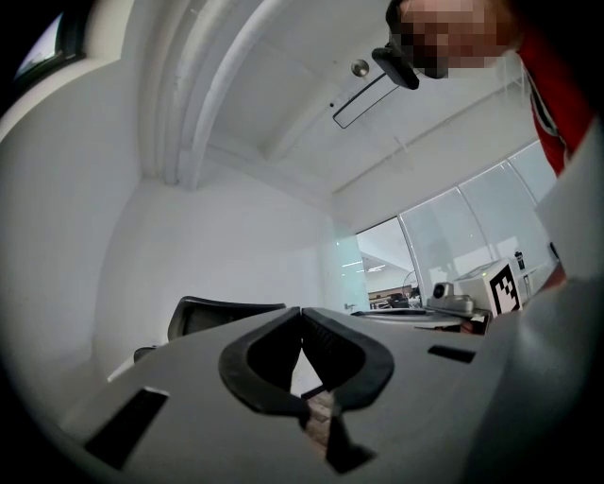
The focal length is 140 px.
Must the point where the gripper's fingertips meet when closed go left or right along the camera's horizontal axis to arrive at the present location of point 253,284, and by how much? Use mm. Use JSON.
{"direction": "left", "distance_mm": 458}

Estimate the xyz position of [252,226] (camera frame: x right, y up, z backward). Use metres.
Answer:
(-0.523, 0.162, -1.489)

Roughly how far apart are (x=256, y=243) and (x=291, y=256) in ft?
1.437

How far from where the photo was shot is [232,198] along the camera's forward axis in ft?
4.756

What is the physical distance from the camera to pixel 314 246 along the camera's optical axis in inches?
76.30

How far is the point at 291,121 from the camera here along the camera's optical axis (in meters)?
1.710

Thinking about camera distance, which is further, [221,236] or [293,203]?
[293,203]

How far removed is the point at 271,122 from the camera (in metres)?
1.736

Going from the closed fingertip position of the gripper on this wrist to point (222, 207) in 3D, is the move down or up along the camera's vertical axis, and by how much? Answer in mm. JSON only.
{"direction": "up", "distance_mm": 402}

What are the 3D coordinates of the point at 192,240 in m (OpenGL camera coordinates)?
(-0.931, 0.007, -1.049)

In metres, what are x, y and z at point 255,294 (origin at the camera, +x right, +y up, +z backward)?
(-0.429, -0.500, -1.264)

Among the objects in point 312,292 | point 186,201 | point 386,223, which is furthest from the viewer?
point 386,223

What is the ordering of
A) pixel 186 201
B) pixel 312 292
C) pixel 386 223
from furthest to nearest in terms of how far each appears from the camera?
pixel 386 223 → pixel 312 292 → pixel 186 201

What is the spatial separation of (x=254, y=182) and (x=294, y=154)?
1.046 m

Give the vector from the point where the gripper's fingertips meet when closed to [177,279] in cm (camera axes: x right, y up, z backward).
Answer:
(-95.9, -24.1, -77.4)

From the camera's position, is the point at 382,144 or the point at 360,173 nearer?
the point at 382,144

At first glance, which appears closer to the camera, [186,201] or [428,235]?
[186,201]

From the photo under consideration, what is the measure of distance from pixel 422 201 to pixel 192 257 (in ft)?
10.055

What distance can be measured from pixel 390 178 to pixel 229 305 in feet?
9.461

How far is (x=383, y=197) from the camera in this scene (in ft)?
7.382

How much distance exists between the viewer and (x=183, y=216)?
104.7 centimetres

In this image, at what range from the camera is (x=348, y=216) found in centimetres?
265.2

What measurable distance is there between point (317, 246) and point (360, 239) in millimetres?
1175

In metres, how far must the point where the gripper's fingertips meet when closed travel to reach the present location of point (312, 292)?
1.653

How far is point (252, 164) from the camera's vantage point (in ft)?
5.958

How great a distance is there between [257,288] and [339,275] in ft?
4.004

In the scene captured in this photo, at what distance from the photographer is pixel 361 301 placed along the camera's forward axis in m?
2.119
